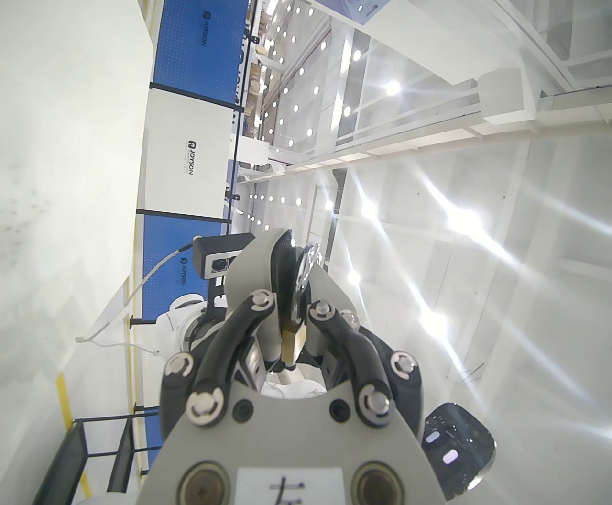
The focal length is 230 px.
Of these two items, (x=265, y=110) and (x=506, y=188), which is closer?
(x=506, y=188)

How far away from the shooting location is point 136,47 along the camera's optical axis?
1.322ft

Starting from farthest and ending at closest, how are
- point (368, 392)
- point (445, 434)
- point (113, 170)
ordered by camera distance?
point (445, 434), point (113, 170), point (368, 392)

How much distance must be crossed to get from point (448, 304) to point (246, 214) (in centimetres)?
546.8

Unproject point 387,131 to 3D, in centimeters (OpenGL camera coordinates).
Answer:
(169.1, 226.4, -415.6)

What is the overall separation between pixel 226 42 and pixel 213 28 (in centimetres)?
19.9

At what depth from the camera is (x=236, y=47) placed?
274.4 cm

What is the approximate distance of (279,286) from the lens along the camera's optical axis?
110 mm

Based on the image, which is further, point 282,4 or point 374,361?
point 282,4

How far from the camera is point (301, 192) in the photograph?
19.737ft

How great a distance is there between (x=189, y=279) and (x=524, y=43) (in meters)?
5.512

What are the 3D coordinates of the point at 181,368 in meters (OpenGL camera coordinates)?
(-0.037, -0.037, -0.071)

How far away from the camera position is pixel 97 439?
230.0cm

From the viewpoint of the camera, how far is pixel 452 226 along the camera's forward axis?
146.53 inches

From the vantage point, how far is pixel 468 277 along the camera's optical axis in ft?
11.617

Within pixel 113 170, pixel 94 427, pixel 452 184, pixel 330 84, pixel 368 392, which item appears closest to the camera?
pixel 368 392

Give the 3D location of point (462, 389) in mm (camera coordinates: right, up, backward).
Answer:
(2688, -2197, -3525)

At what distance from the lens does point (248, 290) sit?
0.104 m

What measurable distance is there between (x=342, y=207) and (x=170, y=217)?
11.473ft

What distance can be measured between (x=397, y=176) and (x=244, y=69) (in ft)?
10.315

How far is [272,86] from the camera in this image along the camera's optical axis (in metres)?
5.776

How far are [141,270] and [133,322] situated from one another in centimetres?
96.9

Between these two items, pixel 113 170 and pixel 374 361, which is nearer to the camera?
pixel 374 361
